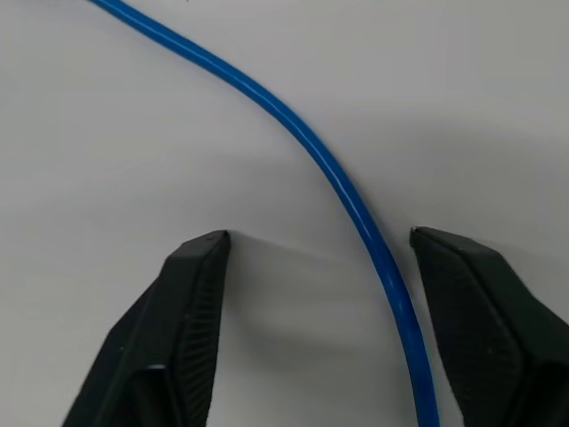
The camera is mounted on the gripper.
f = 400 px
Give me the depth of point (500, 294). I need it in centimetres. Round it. 7 cm or so.
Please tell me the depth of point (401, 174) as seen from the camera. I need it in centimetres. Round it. Estimated at 10 cm.
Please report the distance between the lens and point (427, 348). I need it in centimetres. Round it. I'd estimate 10 cm.
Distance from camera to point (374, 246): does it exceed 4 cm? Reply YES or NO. YES
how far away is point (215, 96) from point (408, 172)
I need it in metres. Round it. Straight line: 0.05 m.
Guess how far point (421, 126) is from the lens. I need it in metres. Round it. Roughly 0.10 m from the viewpoint.
